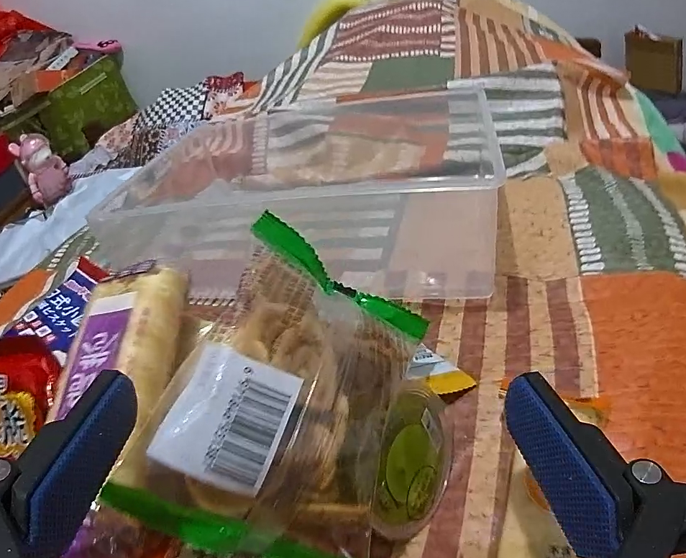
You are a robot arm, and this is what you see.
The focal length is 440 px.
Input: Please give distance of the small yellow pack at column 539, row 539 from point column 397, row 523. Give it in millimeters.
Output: ~54 mm
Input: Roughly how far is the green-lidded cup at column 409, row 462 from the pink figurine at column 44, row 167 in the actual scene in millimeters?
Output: About 1167 mm apart.
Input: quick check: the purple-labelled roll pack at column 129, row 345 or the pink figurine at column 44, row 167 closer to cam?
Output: Looks like the purple-labelled roll pack.
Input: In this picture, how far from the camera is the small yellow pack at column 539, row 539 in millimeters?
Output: 131 mm from the camera.
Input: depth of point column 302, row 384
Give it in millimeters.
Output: Close to 120 mm.
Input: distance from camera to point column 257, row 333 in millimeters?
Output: Looks like 130 mm.
